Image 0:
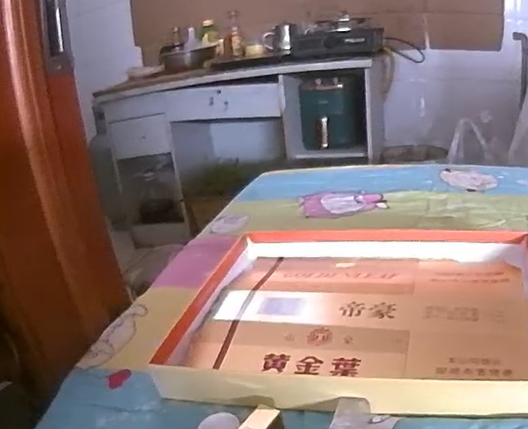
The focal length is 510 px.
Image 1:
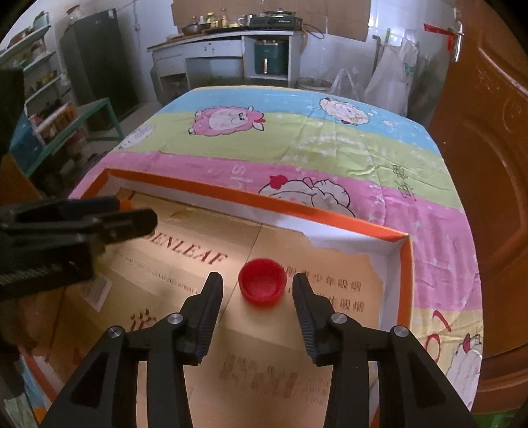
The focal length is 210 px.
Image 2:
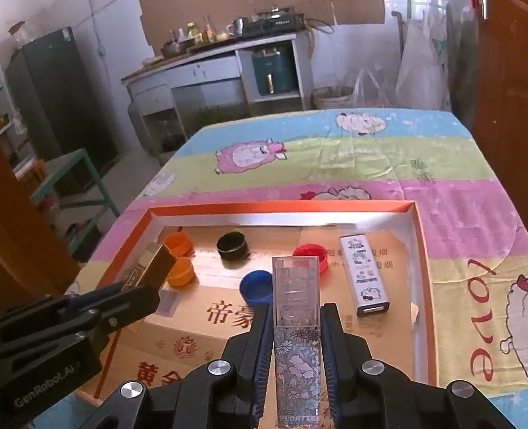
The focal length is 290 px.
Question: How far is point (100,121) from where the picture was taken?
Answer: Looks like 7.9 feet.

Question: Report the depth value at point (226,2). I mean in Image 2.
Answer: Somewhere near 5.4 feet.

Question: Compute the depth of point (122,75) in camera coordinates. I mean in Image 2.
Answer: Roughly 7.3 feet.

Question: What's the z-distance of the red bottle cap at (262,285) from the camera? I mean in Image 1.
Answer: Somewhere near 0.4 feet.

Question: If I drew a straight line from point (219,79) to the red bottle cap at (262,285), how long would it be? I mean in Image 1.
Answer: Somewhere around 6.4 feet.

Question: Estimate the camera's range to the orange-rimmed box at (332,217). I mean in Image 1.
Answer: It's roughly 0.5 feet from the lens.

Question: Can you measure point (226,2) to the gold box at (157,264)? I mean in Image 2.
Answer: About 7.0 feet, straight-line.

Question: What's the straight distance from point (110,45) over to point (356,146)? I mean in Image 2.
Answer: Around 8.8 feet.

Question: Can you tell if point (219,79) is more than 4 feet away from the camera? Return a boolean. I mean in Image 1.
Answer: True

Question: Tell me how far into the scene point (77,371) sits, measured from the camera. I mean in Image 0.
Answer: Roughly 1.4 feet from the viewpoint.

